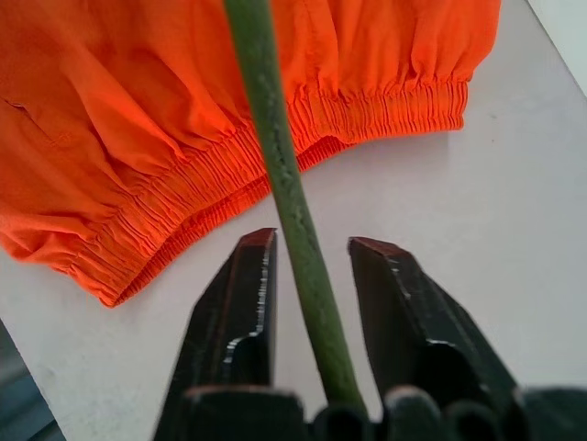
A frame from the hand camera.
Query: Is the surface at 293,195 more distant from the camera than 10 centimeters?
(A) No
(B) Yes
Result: A
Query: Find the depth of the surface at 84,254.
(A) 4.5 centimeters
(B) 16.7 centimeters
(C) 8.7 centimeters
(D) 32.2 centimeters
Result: B
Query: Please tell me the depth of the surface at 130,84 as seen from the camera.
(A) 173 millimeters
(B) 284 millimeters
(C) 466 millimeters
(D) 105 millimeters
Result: A
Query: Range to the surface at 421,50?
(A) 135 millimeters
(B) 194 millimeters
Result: B
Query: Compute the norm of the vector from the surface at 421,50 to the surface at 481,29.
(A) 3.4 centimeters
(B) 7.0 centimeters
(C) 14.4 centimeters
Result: A
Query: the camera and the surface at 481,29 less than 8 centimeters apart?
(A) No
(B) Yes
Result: A
